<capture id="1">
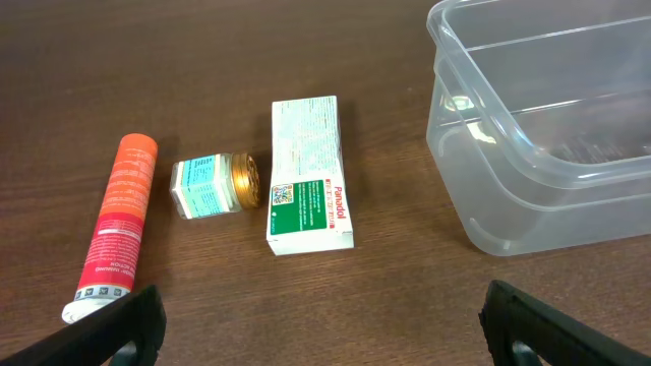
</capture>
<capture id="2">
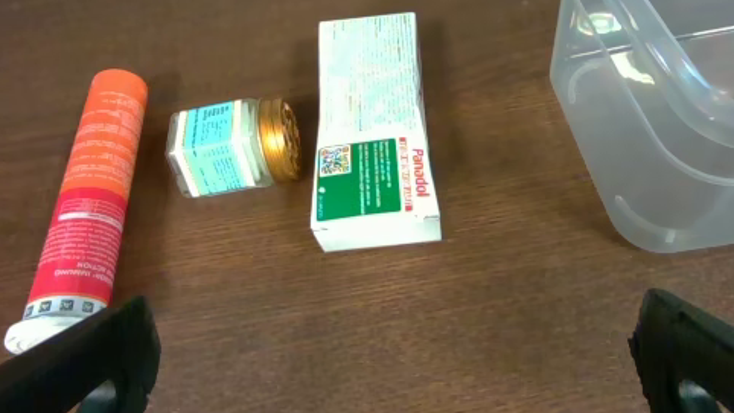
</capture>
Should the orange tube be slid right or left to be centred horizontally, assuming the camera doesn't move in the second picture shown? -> right
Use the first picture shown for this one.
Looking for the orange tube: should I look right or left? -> left
